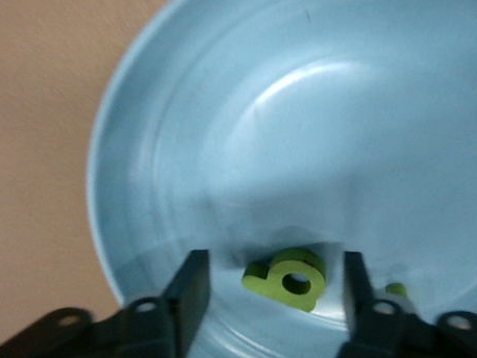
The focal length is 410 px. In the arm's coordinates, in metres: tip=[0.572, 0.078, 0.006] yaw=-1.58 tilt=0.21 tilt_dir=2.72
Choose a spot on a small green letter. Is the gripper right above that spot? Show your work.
Small green letter: pixel (287, 278)
Spot straight below the gripper: (275, 285)
Error right in the image ~ 0.005 m
Error up in the image ~ 0.000 m
Image right, in the arm's axes = (cos(yaw), sin(yaw)) = (cos(-1.58), sin(-1.58)) = (-0.009, -1.000)
Image up, in the arm's axes = (-sin(yaw), cos(yaw)) = (1.000, -0.009)
Move = error right * image right + error up * image up = 0.005 * (-0.009, -1.000) + 0.000 * (1.000, -0.009) = (0.000, -0.005) m
New position = tip + move = (0.572, 0.078) + (0.000, -0.005) = (0.572, 0.073) m
Length of the move = sqrt(0.000**2 + (-0.005)**2) = 0.005 m
Lined up (within 0.02 m)? 0.005 < 0.02, so yes
